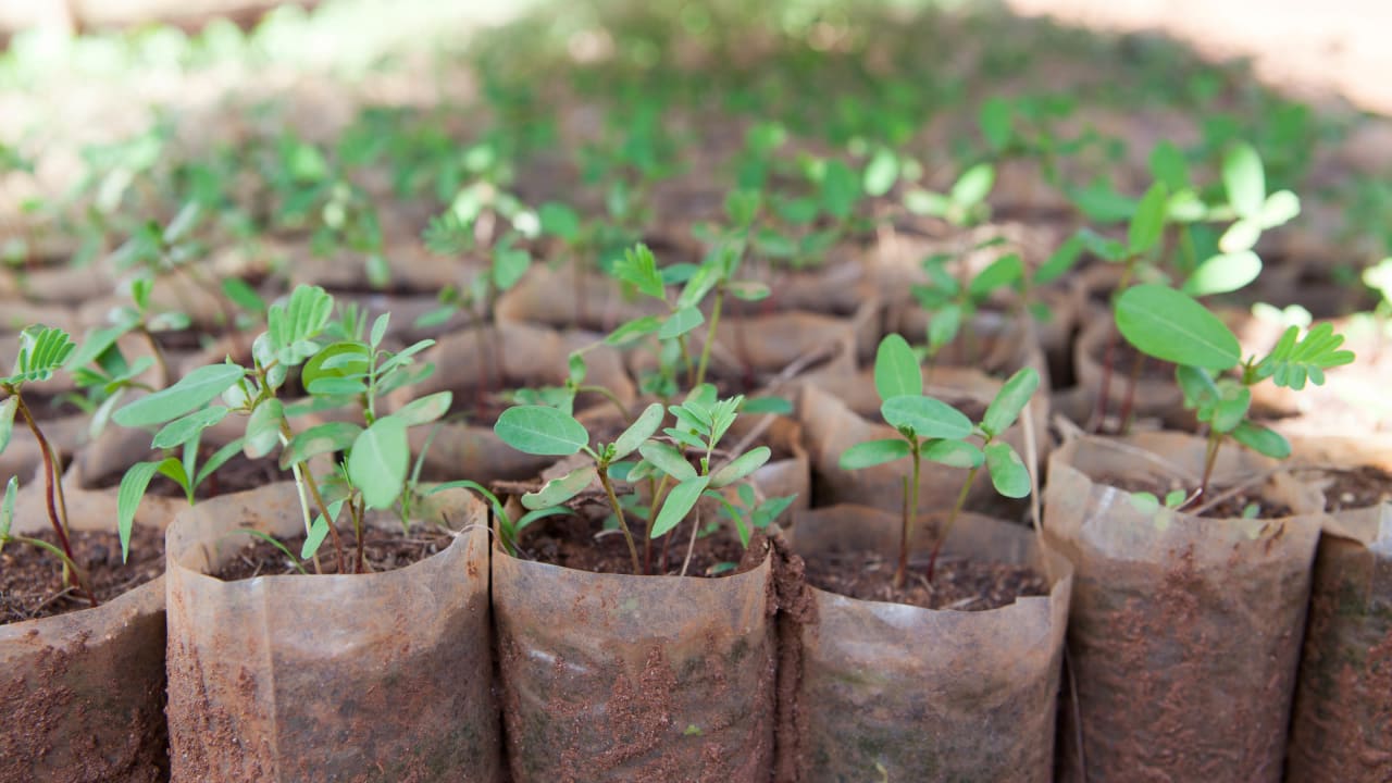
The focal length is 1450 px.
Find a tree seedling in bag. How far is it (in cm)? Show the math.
Pixel: (272, 420)
Opposite edges: (119, 422), (447, 406)
Size in pixels = √((447 − 119)² + (422 − 406)²) = 328 px
True size ≈ 7.8 cm
Distance = focal length × true size ÷ size in pixels = 1450 × 7.8 ÷ 328 = 34.5 cm
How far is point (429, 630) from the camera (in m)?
0.38
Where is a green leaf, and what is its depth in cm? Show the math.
Pixel: (179, 396)
Opposite edges: (115, 422), (243, 370)
Size in pixels = √((243 − 115)² + (422 − 370)²) = 138 px
True size ≈ 3.1 cm
Distance = focal length × true size ÷ size in pixels = 1450 × 3.1 ÷ 138 = 32.6 cm
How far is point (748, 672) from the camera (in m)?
0.40
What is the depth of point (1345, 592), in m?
0.43
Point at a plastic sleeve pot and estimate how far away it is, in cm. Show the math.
Pixel: (327, 657)
Opposite edges: (169, 631), (492, 682)
Size in pixels = √((492 − 169)² + (682 − 631)²) = 327 px
True size ≈ 8.4 cm
Distance = focal length × true size ÷ size in pixels = 1450 × 8.4 ÷ 327 = 37.2 cm
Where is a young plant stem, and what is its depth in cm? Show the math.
Pixel: (53, 496)
Opposite edges: (17, 390), (92, 605)
Size in pixels = √((92 − 17)² + (605 − 390)²) = 228 px
True size ≈ 6.2 cm
Distance = focal length × true size ÷ size in pixels = 1450 × 6.2 ÷ 228 = 39.4 cm
